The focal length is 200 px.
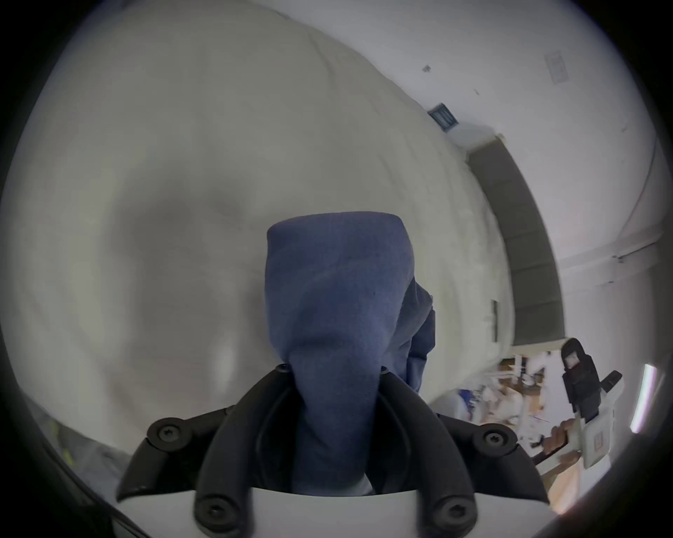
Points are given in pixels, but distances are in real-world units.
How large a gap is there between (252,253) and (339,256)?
3.47 inches

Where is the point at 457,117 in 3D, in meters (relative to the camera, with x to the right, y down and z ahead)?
(0.689, -0.872, 0.782)

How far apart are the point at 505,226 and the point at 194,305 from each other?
3.657ft

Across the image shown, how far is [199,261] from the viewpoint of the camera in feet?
0.401

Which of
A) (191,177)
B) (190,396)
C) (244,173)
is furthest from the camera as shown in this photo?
(244,173)

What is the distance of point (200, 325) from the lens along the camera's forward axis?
4.56 inches

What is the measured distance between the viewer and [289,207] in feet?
0.573

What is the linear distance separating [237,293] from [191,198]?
0.276 feet

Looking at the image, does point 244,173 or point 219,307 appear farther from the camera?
point 244,173

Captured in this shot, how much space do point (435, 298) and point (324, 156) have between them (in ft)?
0.915

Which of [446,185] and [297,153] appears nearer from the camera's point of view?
[297,153]

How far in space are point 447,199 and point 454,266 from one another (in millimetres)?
193

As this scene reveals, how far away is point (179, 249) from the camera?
11.4cm

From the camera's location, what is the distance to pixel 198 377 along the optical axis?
0.107 meters

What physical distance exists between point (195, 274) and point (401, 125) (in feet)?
1.781

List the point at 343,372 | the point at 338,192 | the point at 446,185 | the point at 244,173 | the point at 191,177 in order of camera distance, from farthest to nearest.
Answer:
the point at 446,185, the point at 338,192, the point at 244,173, the point at 191,177, the point at 343,372

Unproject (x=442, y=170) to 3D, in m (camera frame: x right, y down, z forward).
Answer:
(0.321, -0.302, 0.504)

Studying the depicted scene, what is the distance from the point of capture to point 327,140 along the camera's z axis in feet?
0.734

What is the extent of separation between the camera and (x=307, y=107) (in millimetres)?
215

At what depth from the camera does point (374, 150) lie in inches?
11.41

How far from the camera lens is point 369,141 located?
286 mm

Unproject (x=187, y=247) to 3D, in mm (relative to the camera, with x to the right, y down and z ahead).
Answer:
(-108, -16, 117)

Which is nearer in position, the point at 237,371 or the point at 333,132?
the point at 237,371
